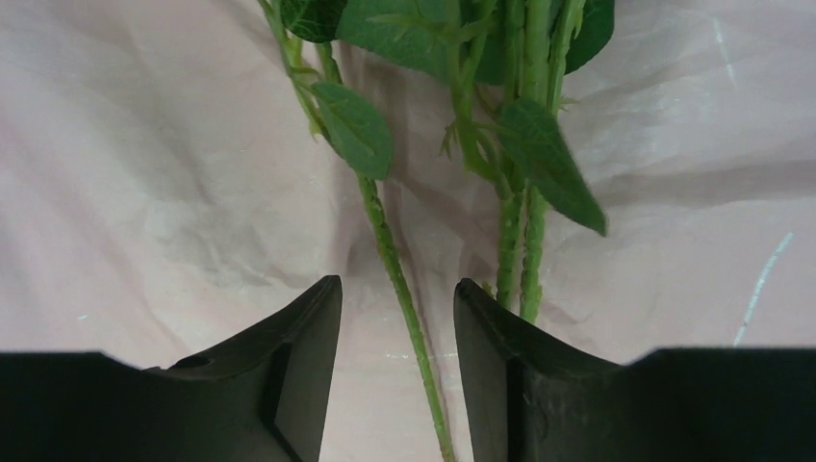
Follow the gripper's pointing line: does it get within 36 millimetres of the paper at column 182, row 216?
No.
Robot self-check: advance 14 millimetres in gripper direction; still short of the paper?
Yes.
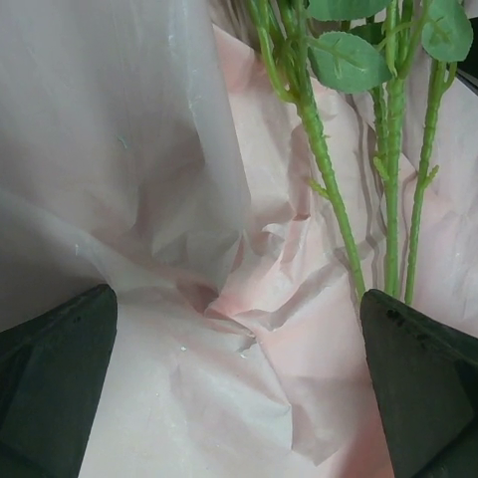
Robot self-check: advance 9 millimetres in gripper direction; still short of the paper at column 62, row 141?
Yes.
